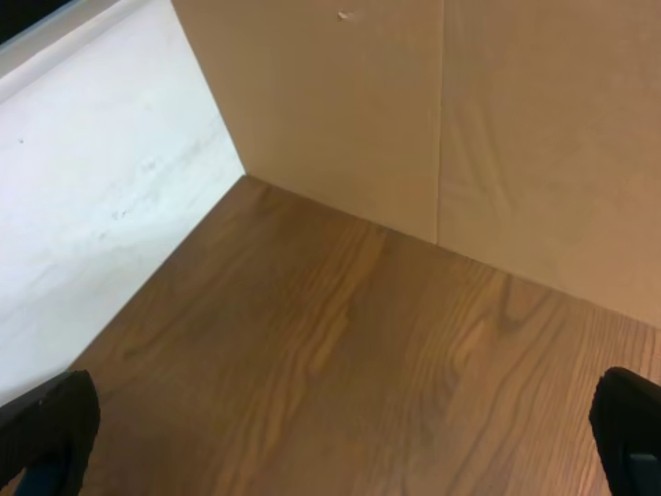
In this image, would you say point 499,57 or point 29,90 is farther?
point 29,90

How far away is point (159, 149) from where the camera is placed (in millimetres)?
715

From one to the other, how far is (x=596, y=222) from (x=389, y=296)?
30.5cm

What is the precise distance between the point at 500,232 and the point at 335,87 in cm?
30.0

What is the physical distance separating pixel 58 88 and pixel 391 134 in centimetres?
41.6

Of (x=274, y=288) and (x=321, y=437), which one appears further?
(x=274, y=288)

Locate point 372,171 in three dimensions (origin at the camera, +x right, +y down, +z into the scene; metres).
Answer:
(0.064, -0.115, 0.670)

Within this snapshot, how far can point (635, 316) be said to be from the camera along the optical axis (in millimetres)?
596

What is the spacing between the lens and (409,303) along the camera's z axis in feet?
2.22

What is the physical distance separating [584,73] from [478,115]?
0.12m

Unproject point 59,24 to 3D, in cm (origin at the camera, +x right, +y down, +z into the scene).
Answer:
(-33.0, -27.3, 55.4)

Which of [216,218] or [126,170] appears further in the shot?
[216,218]

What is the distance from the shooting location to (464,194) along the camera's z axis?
1.969ft

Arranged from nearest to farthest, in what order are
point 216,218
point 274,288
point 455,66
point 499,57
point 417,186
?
point 499,57 < point 455,66 < point 417,186 < point 274,288 < point 216,218

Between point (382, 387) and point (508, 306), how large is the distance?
222mm

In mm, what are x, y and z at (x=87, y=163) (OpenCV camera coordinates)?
(-332, -116, 623)

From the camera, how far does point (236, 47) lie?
0.62 metres

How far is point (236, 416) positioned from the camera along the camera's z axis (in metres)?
0.62

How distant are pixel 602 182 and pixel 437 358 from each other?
310mm

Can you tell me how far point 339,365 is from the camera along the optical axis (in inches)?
25.17

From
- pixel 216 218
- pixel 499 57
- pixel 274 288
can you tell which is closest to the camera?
pixel 499 57

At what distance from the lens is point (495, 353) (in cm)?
61.1

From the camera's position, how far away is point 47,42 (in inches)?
20.86
